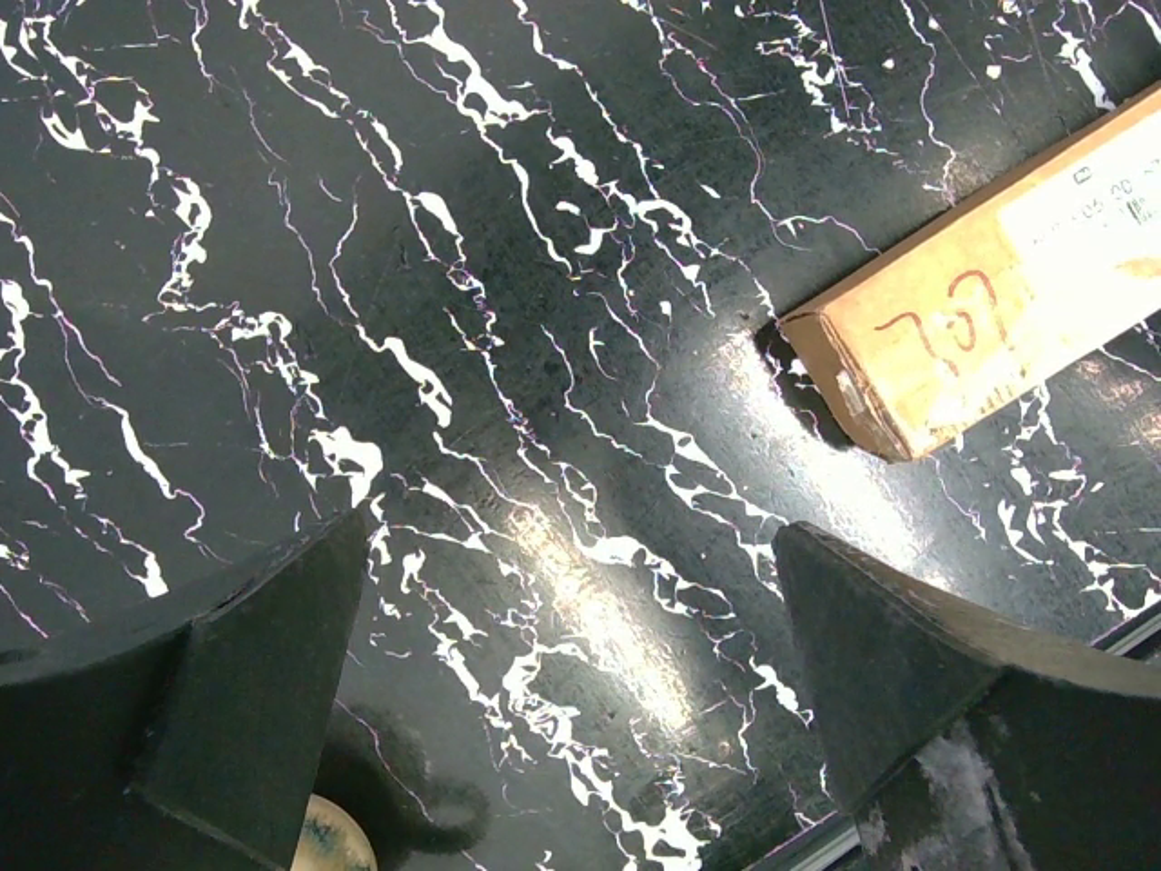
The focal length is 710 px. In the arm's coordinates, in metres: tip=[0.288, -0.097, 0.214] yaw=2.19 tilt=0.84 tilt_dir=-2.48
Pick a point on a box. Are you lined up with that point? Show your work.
Box: pixel (1038, 271)
Spot straight below the gripper: (597, 469)
Gap right in the image: about 0.169 m
Gap up in the image: about 0.084 m
Image right, in the arm's axes = (cos(yaw), sin(yaw)) = (cos(2.19), sin(2.19)) = (-0.580, 0.814)
Image up, in the arm's axes = (-sin(yaw), cos(yaw)) = (-0.814, -0.580)
Move = gap right * image right + gap up * image up = 0.169 * (-0.580, 0.814) + 0.084 * (-0.814, -0.580) = (-0.166, 0.089) m
New position = tip + move = (0.288, -0.097) + (-0.166, 0.089) = (0.122, -0.008) m
Length of the move = sqrt((-0.166)^2 + 0.089^2) = 0.188 m
Lined up (within 0.02 m)? 0.188 >= 0.02, so no
